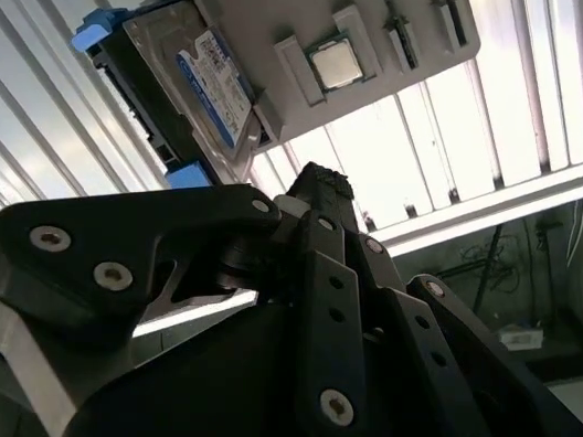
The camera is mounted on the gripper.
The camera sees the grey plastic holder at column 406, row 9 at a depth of 31 centimeters.
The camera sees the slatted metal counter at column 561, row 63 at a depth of 33 centimeters.
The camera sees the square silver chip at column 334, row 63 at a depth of 32 centimeters.
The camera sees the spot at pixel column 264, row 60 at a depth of 33 centimeters.
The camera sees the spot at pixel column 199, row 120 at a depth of 22 centimeters.
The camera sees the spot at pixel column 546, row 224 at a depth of 135 centimeters.
